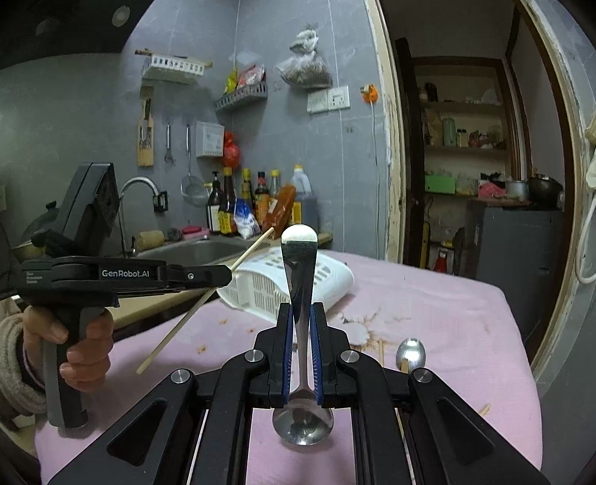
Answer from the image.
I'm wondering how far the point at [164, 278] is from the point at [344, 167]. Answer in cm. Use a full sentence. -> The Euclidean distance from the point at [344, 167] to the point at [164, 278] measures 75 centimetres.
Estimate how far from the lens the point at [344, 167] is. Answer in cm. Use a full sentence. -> Along the camera's viewing axis, the point at [344, 167] is 79 centimetres out.
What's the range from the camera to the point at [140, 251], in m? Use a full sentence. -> Measured from the camera, the point at [140, 251] is 0.71 metres away.
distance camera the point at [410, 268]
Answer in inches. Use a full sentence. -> From where the picture was taken, the point at [410, 268] is about 18 inches away.
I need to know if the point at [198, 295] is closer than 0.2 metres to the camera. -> no
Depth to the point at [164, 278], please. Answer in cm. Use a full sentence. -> From where the picture was taken, the point at [164, 278] is about 14 centimetres away.
